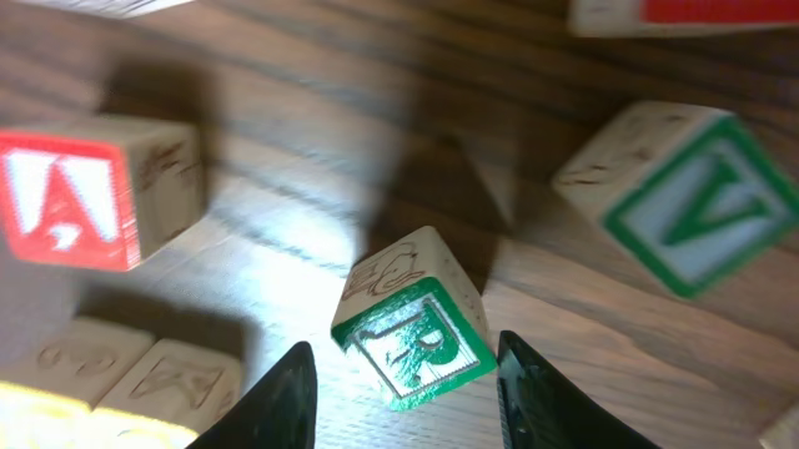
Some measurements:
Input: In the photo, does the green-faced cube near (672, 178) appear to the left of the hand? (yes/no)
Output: no
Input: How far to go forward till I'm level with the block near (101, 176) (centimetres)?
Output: It's 0.9 cm.
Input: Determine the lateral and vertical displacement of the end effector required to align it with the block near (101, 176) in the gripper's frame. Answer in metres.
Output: Shift 0.062 m to the left and 0.045 m up.
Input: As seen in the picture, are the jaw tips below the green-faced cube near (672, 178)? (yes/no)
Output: Yes.
